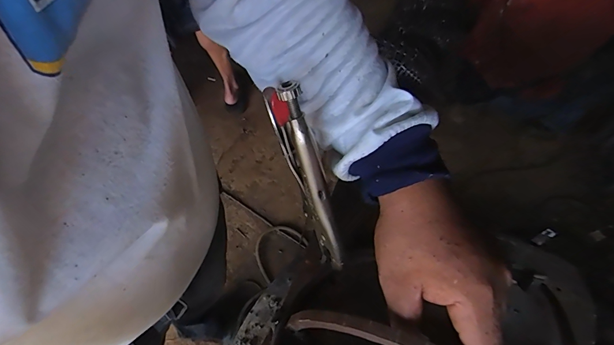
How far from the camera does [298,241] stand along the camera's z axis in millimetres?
1274

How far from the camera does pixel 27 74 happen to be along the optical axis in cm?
15.0

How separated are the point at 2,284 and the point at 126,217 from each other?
0.062 m

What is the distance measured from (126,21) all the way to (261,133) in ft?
4.180

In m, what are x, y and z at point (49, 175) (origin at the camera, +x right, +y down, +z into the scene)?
(-0.132, 0.002, 0.184)

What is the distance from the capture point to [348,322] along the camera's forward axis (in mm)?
242

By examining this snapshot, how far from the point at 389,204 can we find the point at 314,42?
0.127 metres

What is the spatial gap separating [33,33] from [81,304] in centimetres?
15.0

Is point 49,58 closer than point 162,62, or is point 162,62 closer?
point 49,58

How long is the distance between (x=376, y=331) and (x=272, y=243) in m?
1.054

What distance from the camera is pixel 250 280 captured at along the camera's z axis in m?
1.182

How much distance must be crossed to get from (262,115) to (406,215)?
51.94 inches

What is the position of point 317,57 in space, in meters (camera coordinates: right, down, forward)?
(0.008, -0.082, 0.256)

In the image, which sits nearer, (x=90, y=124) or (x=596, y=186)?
(x=90, y=124)

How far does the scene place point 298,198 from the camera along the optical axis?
4.589 ft

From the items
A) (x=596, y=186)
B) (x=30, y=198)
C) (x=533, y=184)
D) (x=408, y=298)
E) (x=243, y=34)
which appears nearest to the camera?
(x=30, y=198)

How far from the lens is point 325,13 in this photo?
256 millimetres

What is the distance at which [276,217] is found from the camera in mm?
1330

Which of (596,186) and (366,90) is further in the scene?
(596,186)

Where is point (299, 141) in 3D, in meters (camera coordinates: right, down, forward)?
(-0.005, -0.021, 0.240)

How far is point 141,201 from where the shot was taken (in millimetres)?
212

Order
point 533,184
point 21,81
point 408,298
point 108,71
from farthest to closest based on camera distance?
point 533,184 → point 408,298 → point 108,71 → point 21,81

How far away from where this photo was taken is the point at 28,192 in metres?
0.179
